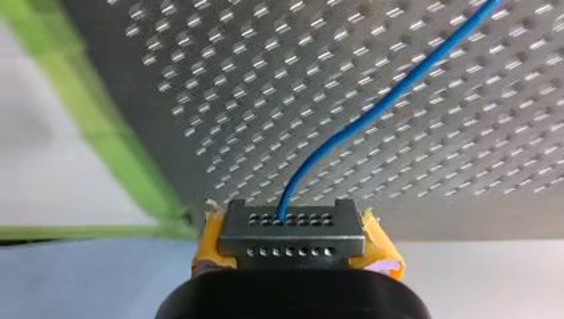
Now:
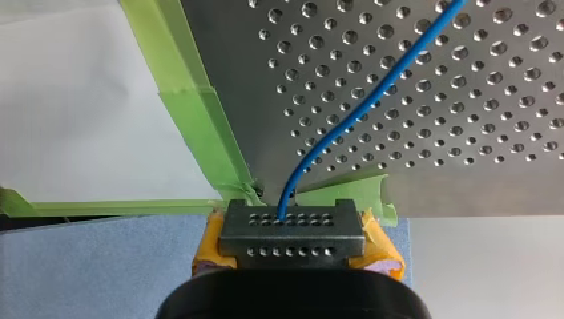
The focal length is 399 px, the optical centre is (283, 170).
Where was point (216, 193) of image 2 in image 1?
[150, 219]
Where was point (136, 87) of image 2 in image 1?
[59, 128]
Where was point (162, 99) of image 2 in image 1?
[85, 138]
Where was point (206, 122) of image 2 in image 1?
[129, 159]
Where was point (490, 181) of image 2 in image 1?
[392, 209]
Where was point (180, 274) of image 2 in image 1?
[125, 296]
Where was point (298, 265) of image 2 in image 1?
on the gripper
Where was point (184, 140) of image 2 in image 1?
[111, 174]
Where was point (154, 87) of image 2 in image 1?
[76, 128]
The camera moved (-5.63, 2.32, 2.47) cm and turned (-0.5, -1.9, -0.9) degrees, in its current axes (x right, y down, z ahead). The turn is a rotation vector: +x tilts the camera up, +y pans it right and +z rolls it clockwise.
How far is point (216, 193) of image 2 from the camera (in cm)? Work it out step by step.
Same point in image 1: (150, 219)
Lens distortion: small
Without the rotation = (150, 219) rotated by (0.5, 1.9, 0.9) degrees = (164, 213)
Parallax in x = 164 - 216 = -52 px
Pixels from centre = 164 - 283 = -119 px
Depth = (focal length * move right - pixels from centre * move ahead) / parallax = (399 * (-5.63) - (-119) * 2.47) / (-52) = (-2246.37 - (-293.93)) / (-52) = -1952.44 / (-52) = 37.5 cm
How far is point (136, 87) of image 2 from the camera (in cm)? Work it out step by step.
Same point in image 1: (59, 128)
Lens distortion: small
Without the rotation = (59, 128) rotated by (0.5, 1.9, 0.9) degrees = (77, 122)
Parallax in x = 77 - 136 = -59 px
Pixels from centre = 77 - 283 = -206 px
Depth = (focal length * move right - pixels from centre * move ahead) / parallax = (399 * (-5.63) - (-206) * 2.47) / (-59) = (-2246.37 - (-508.82)) / (-59) = -1737.55 / (-59) = 29.4 cm
